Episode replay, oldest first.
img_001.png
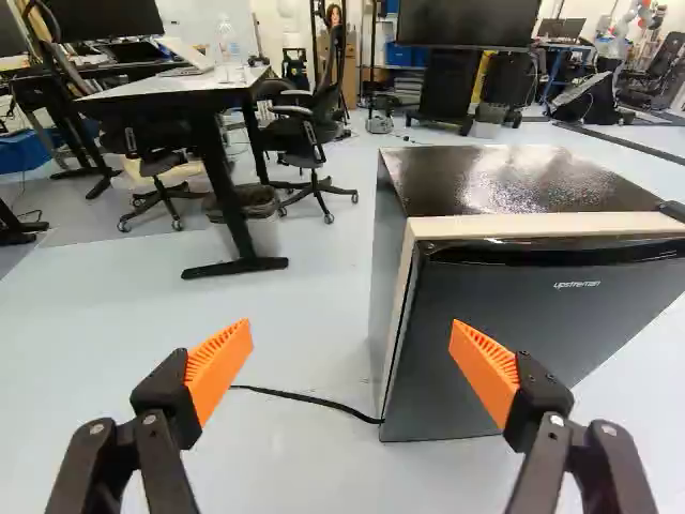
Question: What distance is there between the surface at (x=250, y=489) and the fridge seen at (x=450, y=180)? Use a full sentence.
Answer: Going straight from the surface at (x=250, y=489) to the fridge seen at (x=450, y=180) covers 973 mm.

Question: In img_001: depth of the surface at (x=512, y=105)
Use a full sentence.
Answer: Seen from the camera, the surface at (x=512, y=105) lies at a depth of 3668 mm.

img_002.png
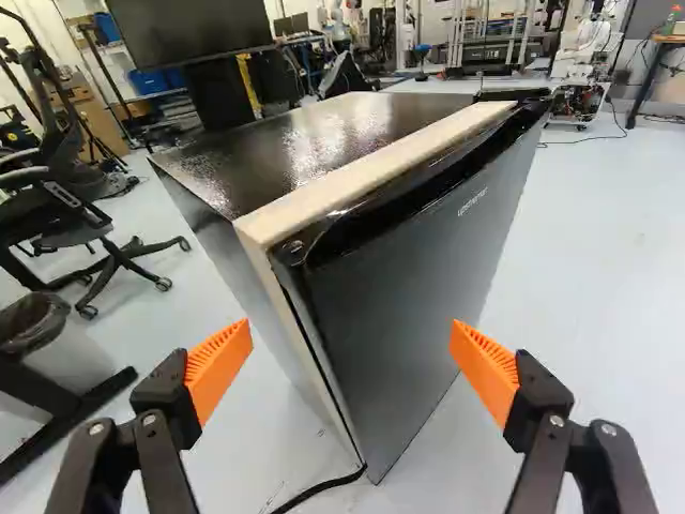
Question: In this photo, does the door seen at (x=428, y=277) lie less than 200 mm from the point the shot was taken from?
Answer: no

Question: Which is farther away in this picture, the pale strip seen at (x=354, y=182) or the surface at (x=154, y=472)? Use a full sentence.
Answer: In terms of distance to the camera, between the pale strip seen at (x=354, y=182) and the surface at (x=154, y=472) the larger belongs to the pale strip seen at (x=354, y=182).

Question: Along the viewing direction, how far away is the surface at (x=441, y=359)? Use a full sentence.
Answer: The estimated depth of the surface at (x=441, y=359) from the camera is 543 mm.

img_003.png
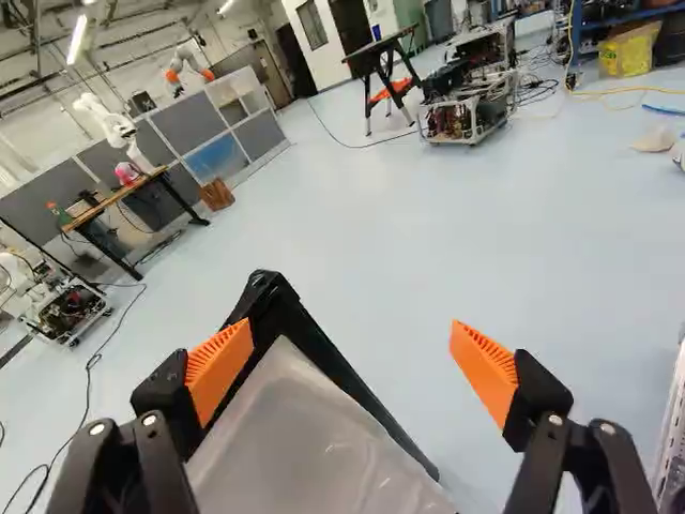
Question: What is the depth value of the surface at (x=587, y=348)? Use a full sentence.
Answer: The z-distance from the camera to the surface at (x=587, y=348) is 768 mm.

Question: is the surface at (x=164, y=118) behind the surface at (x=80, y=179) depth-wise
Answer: yes

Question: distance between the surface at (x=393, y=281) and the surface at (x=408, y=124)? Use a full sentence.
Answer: The Euclidean distance from the surface at (x=393, y=281) to the surface at (x=408, y=124) measures 2379 mm.

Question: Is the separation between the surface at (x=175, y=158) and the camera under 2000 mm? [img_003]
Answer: no

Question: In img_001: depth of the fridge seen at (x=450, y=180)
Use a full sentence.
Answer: In camera coordinates, the fridge seen at (x=450, y=180) has a depth of 471 mm.

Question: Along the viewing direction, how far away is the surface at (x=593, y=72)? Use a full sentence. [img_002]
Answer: The surface at (x=593, y=72) lies at roughly 2198 mm from the camera.

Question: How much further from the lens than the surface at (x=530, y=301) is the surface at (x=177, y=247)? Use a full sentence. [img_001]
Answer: The depth of the surface at (x=177, y=247) minus the depth of the surface at (x=530, y=301) comes out to 1233 mm.

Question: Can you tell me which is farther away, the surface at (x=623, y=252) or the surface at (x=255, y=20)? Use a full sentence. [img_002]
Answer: Measured from the camera, the farther of the surface at (x=623, y=252) and the surface at (x=255, y=20) is the surface at (x=255, y=20).

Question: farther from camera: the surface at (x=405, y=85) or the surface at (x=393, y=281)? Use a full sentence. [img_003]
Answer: Between the surface at (x=393, y=281) and the surface at (x=405, y=85), the one that lies farther from the camera is the surface at (x=405, y=85).

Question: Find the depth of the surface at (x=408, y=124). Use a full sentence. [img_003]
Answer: From the lens, the surface at (x=408, y=124) is about 2902 mm away.

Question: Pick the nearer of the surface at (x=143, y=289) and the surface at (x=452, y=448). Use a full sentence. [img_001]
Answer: Checking the surface at (x=143, y=289) against the surface at (x=452, y=448), the one with less depth is the surface at (x=452, y=448).

